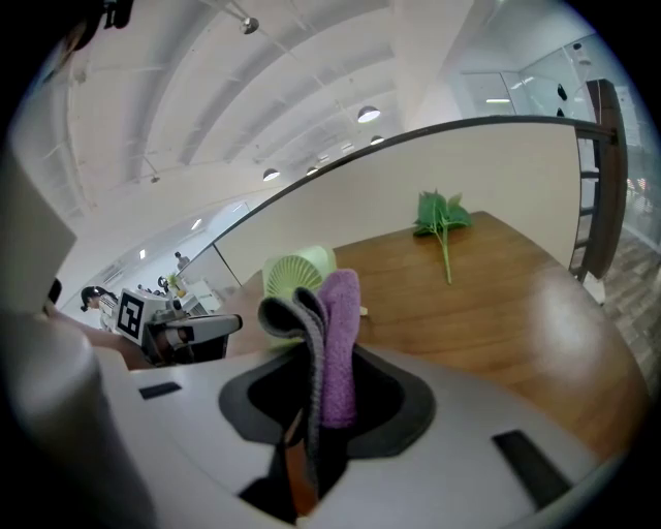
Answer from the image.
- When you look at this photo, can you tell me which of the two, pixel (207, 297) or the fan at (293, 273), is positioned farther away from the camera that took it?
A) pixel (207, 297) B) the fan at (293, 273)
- A) pixel (207, 297)
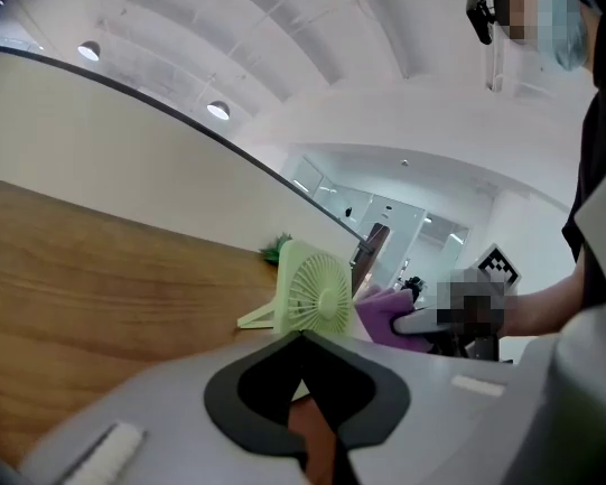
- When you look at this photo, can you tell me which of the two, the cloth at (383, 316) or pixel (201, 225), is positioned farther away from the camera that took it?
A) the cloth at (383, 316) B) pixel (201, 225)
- B) pixel (201, 225)
